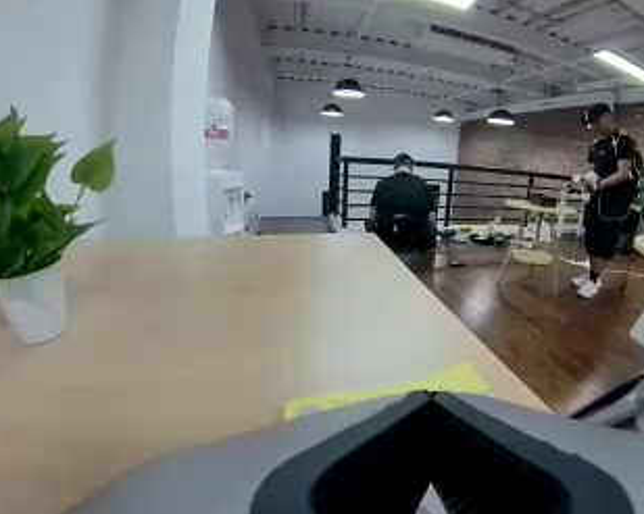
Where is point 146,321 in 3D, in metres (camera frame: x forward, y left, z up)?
(0.460, 0.258, -0.093)

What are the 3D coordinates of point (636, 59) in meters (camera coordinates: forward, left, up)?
(2.306, -3.967, 2.733)

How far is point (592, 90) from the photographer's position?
10.956 feet

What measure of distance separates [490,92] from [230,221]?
4.707 metres

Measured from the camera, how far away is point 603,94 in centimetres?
321.7

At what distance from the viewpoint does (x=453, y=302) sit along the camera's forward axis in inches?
82.81

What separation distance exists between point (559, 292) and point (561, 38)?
3.600 m

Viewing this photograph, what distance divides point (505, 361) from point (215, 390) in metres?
1.564

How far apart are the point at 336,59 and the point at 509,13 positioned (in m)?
2.804

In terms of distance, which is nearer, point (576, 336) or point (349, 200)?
point (576, 336)

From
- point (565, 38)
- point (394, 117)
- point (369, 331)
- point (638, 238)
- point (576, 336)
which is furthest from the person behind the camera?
point (394, 117)

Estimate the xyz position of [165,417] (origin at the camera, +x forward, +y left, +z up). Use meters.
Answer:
(0.286, 0.154, -0.148)

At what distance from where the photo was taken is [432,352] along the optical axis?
1.179 ft

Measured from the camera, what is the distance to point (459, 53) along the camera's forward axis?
3592 mm

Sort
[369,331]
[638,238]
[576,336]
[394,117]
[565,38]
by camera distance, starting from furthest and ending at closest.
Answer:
1. [394,117]
2. [565,38]
3. [576,336]
4. [638,238]
5. [369,331]

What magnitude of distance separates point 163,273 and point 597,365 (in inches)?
75.30

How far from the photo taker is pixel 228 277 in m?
0.619

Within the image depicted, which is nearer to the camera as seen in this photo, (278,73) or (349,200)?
(349,200)

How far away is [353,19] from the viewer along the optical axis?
3686mm

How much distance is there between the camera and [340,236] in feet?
3.018

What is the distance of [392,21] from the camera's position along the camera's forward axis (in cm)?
348.8

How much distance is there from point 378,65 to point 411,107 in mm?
881

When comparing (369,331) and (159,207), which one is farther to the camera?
(159,207)
